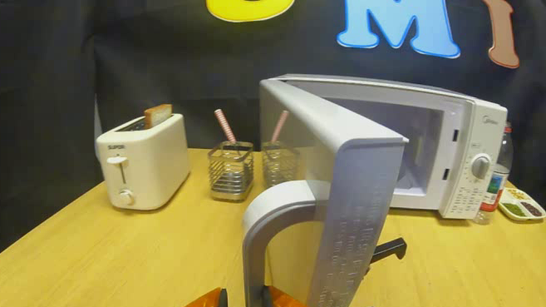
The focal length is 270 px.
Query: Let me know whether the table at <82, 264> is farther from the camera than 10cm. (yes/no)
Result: Yes.
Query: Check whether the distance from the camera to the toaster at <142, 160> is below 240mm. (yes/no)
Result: No.
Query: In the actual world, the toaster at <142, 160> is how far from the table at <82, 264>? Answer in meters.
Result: 0.217m.
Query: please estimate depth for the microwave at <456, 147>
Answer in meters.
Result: 0.362m.
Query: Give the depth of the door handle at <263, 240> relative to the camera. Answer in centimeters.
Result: 12.4cm.
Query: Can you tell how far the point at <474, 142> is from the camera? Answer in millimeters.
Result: 335mm.
